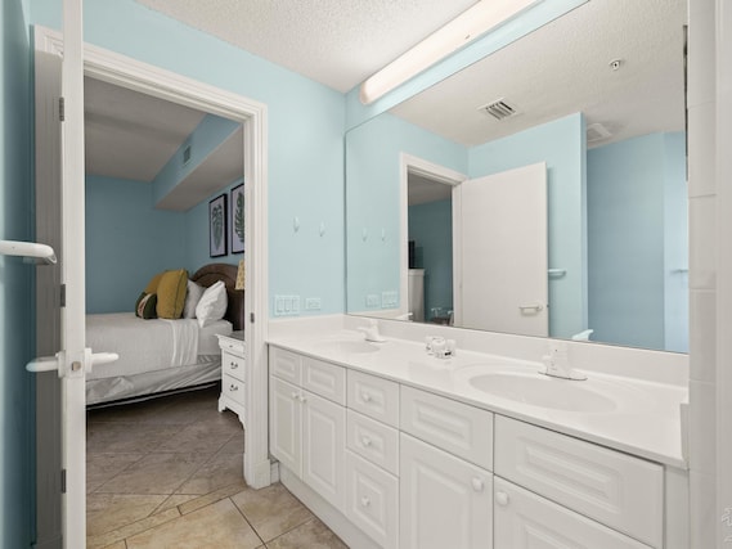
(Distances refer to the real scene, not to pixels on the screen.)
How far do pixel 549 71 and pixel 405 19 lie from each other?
0.74 meters

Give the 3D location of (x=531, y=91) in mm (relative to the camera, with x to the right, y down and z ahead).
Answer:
(697, -764, 1437)

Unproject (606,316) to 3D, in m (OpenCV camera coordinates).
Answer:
(0.85, 0.15, 1.21)

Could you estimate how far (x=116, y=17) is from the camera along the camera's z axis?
1.60m

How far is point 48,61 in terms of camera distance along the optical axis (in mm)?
1414

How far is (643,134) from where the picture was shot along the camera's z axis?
3.76 feet

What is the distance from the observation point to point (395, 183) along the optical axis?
2083 millimetres

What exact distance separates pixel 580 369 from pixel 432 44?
1.61 meters

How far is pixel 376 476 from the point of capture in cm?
127

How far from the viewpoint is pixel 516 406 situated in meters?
0.89

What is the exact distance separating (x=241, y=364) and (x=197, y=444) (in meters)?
0.58

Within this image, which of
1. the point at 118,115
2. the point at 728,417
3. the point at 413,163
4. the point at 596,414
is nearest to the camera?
the point at 728,417

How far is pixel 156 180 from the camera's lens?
5.15 meters

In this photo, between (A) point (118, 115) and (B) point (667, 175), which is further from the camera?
(A) point (118, 115)

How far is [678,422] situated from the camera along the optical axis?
0.79 metres

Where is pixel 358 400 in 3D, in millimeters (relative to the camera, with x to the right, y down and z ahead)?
(-26, 485, 1359)

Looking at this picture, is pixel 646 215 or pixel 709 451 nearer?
pixel 709 451

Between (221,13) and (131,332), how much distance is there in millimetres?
2522

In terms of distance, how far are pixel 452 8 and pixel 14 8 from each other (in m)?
1.56

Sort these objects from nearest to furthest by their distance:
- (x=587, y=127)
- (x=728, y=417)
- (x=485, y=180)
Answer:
(x=728, y=417)
(x=587, y=127)
(x=485, y=180)

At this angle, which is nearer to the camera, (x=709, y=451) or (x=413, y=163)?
(x=709, y=451)

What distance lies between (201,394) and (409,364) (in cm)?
305

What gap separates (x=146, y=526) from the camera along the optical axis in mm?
1649
